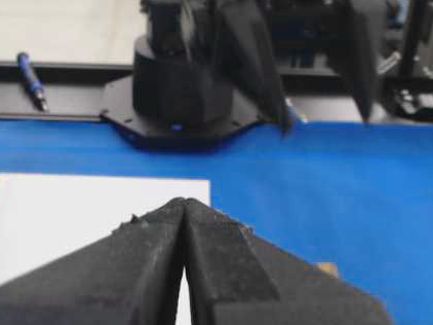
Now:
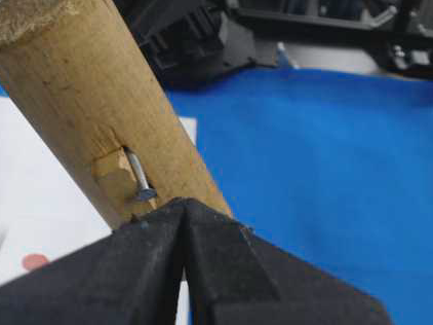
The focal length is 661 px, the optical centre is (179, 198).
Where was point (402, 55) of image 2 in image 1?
[410, 99]
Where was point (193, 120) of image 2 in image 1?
[206, 182]
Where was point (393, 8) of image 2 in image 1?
[397, 54]
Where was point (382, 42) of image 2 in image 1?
[388, 88]
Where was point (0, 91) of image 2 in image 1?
[19, 167]
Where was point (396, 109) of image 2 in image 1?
[407, 155]
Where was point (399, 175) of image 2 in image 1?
[415, 222]
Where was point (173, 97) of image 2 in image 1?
[186, 160]
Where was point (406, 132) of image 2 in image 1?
[419, 177]
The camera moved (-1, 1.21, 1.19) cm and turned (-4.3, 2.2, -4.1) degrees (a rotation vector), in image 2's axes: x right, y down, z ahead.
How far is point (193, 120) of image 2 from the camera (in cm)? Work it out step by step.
Same point in image 1: (206, 182)
Lens distortion: small
Corrected for the turn = (206, 182) rotated by (4.3, -2.2, 4.1) degrees = (184, 133)
Parallax in y = 133 - 120 = 13 px
Pixels from centre = 133 - 198 = -65 px
Depth = (focal length * move down - pixels from centre * move ahead) / parallax = (661 * 1.21 - (-65) * 1.19) / 13 = (799.81 - (-77.35)) / 13 = 877.16 / 13 = 67.5 cm
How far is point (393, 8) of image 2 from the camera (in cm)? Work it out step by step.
Same point in image 1: (397, 54)
Lens distortion: small
Corrected for the turn = (397, 54) rotated by (4.3, -2.2, 4.1) degrees = (384, 19)
Parallax in y = 19 - 8 = 11 px
Pixels from centre = 19 - 198 = -179 px
Depth = (focal length * move down - pixels from centre * move ahead) / parallax = (661 * 1.21 - (-179) * 1.19) / 11 = (799.81 - (-213.01)) / 11 = 1012.82 / 11 = 92.1 cm
